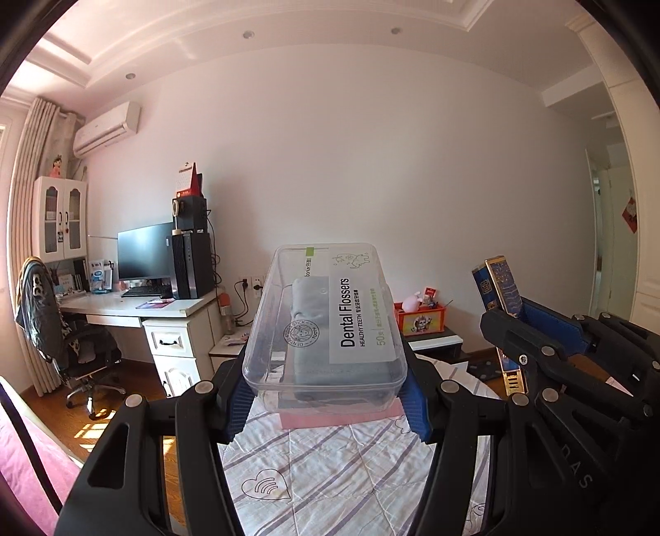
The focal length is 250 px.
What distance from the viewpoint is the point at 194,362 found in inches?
43.83

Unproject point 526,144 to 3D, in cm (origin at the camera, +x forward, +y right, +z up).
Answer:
(153.8, 183.2, 115.0)

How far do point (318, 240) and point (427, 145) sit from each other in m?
1.046

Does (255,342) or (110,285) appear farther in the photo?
(110,285)

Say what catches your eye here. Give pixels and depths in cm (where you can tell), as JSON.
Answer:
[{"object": "blue-and-gold box", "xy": [501, 284], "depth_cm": 11.3}, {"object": "office chair", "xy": [82, 354]}, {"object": "pink storage box", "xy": [342, 418]}, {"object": "red box", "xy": [418, 321], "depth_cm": 146.7}, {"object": "monitor", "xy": [144, 255], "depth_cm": 141.1}, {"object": "striped bed sheet", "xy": [330, 474], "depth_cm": 27.8}]

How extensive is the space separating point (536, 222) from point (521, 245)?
0.302 metres

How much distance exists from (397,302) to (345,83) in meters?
1.626

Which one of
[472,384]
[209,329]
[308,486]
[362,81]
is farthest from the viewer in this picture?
[362,81]

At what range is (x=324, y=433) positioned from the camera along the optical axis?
371 mm

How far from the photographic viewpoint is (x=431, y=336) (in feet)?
4.696

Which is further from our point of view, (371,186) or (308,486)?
(371,186)

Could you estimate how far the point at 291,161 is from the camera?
1538mm

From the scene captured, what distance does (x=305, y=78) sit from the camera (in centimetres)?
146.0

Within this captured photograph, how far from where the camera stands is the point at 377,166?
1559 millimetres

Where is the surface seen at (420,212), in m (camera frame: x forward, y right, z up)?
(1.603, 0.647, 0.399)

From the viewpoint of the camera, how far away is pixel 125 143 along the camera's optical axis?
4.771 ft

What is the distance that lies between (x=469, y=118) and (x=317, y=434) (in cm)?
222.5

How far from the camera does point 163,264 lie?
4.667ft
